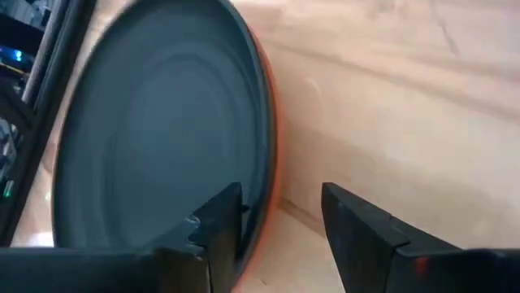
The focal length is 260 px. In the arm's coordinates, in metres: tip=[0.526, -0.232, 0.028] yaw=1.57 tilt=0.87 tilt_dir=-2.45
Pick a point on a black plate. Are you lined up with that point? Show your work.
Black plate: at (168, 137)
Spot straight below the gripper: (311, 198)
Gap right in the image ~ -0.083 m
Gap up in the image ~ 0.041 m
Image right, in the arm's axes = (cos(yaw), sin(yaw)) = (cos(1.57), sin(1.57)) = (0.001, 1.000)
Image up, in the arm's axes = (-sin(yaw), cos(yaw)) = (-1.000, 0.001)
Move = gap right * image right + gap up * image up = -0.083 * (0.001, 1.000) + 0.041 * (-1.000, 0.001) = (-0.041, -0.083) m
New position = tip + move = (0.526, -0.232) + (-0.041, -0.083) = (0.485, -0.315) m
Length of the move = sqrt((-0.041)**2 + (-0.083)**2) = 0.093 m
Lined up (within 0.02 m)? 0.093 >= 0.02, so no
